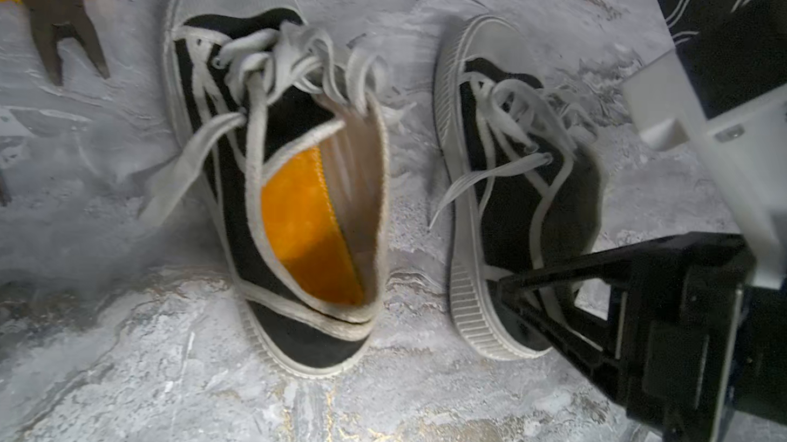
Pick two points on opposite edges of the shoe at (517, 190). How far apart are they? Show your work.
Physical size: about 26.3 cm
Edge pixels: (514, 358), (520, 35)
Size in pixels = sqrt((520 - 514)^2 + (358 - 35)^2) = 323 px
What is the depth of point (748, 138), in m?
0.134
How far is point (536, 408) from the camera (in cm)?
28.3
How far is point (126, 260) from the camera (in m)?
0.204
